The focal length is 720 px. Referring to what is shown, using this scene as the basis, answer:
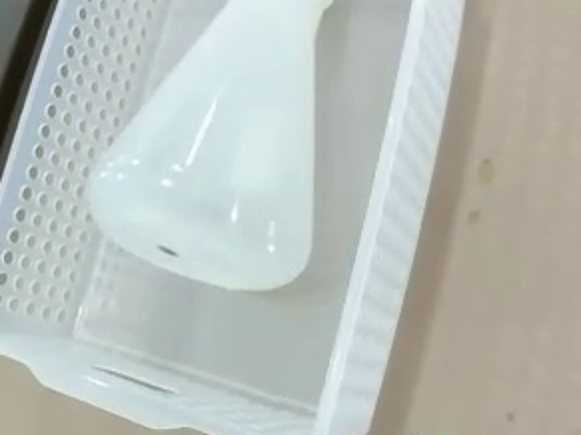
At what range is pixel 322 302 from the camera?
1.132 ft

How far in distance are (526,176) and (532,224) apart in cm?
2.2

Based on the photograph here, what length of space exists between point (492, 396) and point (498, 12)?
0.185 m

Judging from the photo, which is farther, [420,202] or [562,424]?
[420,202]

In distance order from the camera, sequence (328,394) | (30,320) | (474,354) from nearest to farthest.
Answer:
(328,394), (474,354), (30,320)

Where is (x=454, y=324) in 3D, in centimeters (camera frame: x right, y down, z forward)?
(7.4, 4.6, 31.5)

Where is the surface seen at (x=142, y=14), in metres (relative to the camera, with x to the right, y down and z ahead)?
(-0.088, -0.127, 0.430)

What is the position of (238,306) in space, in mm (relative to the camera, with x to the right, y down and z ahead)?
(-26, 45, 365)

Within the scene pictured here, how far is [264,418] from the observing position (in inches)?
11.98

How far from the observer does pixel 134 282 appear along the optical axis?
1.311 ft

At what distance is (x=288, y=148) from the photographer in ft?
1.047

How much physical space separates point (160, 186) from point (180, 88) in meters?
0.050

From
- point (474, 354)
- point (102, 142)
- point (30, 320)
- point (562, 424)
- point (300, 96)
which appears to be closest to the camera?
point (562, 424)

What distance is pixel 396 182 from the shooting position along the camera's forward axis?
11.13 inches

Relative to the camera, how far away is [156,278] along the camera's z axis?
0.394 meters

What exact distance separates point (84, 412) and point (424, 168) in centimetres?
23.3

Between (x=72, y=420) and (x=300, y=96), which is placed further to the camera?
(x=72, y=420)

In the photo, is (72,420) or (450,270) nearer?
(450,270)

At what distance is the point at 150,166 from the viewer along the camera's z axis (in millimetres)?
309

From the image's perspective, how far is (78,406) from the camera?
0.396 meters

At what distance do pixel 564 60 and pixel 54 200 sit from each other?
0.911 feet

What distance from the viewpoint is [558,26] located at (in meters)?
0.330

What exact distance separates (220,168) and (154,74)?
0.156 m
